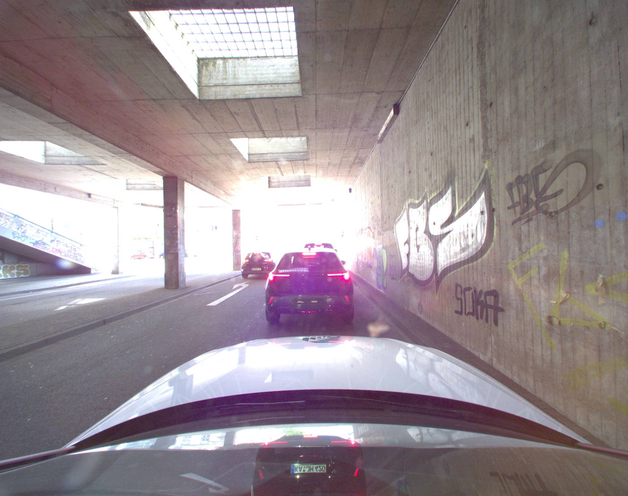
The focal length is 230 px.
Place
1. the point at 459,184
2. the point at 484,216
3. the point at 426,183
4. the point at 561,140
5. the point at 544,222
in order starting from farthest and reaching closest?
1. the point at 426,183
2. the point at 459,184
3. the point at 484,216
4. the point at 544,222
5. the point at 561,140

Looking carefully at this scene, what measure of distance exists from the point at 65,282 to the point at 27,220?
18.4 ft

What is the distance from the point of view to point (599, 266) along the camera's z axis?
1.71 m

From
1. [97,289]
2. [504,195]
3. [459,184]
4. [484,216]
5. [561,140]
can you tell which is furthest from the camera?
[97,289]

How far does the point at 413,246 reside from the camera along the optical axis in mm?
5041

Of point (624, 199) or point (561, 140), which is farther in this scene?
point (561, 140)

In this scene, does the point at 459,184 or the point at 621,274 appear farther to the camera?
the point at 459,184

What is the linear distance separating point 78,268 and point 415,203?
20.9 metres

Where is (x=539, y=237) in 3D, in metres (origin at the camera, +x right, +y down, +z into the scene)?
(2.05, -0.08, 2.18)

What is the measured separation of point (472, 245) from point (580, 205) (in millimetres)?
1288

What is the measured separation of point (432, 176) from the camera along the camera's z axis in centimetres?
412

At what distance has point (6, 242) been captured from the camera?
39.0 feet

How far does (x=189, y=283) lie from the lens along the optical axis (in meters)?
9.82

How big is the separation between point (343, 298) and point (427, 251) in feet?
5.87

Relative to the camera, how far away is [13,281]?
12109 millimetres

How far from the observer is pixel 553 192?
2.04 metres

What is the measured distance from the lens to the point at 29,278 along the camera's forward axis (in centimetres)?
1318

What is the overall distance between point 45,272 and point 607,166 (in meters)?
23.0

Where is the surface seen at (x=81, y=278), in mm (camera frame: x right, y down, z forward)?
(-13850, 1815, 13709)

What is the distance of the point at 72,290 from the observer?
9713 millimetres

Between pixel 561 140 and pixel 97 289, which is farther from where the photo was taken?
pixel 97 289

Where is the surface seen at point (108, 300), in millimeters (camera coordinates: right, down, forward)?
(-5972, 1508, 6684)

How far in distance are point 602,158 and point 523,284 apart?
1.19 m
